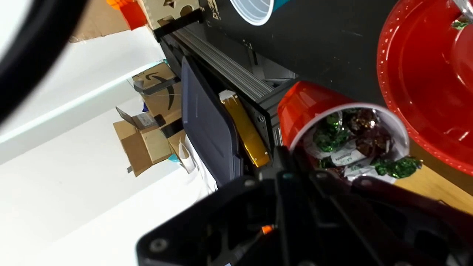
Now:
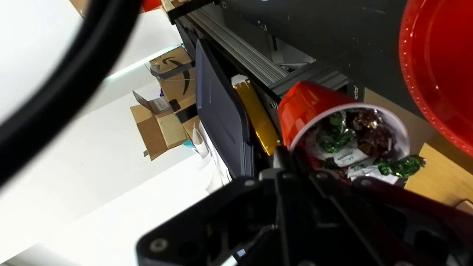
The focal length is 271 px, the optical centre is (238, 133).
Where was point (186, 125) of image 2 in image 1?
[171, 140]
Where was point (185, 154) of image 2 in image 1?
[170, 169]
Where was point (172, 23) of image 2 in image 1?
[158, 40]
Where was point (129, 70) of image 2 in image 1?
[111, 85]
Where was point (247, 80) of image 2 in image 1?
[235, 95]
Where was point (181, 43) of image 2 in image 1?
[164, 59]
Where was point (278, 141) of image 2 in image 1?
[265, 153]
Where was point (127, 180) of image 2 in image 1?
[109, 198]
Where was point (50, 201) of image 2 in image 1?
[26, 224]
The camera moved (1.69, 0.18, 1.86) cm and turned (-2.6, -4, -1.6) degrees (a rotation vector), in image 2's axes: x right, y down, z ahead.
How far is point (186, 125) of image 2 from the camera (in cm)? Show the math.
Match in image 1: (171, 140)
Lens distortion: small
Corrected for the turn = (171, 140) rotated by (2.6, 4, 1.6) degrees = (191, 126)
Shift in x = 191 - 186 = 5 px, too small to triangulate
Depth ≈ 107.1 cm
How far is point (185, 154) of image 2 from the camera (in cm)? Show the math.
Match in image 1: (170, 169)
Lens distortion: small
Corrected for the turn = (170, 169) rotated by (2.6, 4, 1.6) degrees = (189, 154)
Shift in x = 189 - 185 = 4 px, too small to triangulate
Depth ≈ 174.1 cm
